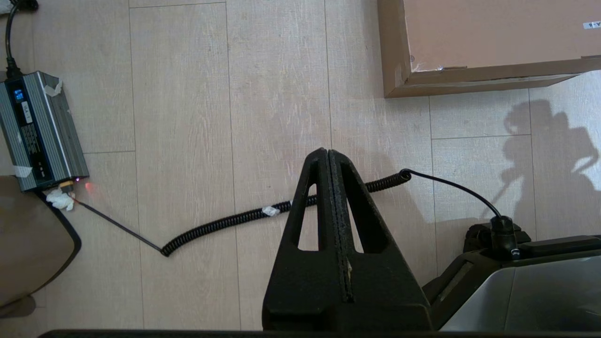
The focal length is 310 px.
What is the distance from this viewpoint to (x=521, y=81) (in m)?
0.54

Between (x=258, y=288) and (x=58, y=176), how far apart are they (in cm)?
45.5

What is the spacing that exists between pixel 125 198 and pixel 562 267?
2.507 feet

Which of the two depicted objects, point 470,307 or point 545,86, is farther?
point 545,86

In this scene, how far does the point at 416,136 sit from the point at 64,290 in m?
0.82

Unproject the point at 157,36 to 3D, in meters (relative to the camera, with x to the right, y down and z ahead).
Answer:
(-0.294, -0.279, 0.631)

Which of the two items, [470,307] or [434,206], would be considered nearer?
[470,307]

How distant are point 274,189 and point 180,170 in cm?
20.3

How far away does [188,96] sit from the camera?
0.63 m

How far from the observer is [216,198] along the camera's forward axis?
0.64 meters

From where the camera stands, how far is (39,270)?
0.61 m

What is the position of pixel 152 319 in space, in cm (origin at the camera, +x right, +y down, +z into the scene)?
(-31.7, 31.9, 65.5)

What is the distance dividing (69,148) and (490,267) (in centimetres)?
77.3

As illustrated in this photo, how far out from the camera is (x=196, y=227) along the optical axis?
2.064ft

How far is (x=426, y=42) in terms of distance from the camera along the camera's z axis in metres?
0.47

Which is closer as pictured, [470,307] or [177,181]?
[470,307]

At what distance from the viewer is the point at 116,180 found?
64.9 cm

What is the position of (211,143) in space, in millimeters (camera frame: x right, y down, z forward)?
(-183, -58, 632)

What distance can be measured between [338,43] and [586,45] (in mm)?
388

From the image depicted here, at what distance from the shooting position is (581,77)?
57.8 cm

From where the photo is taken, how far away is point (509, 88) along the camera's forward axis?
0.57 metres
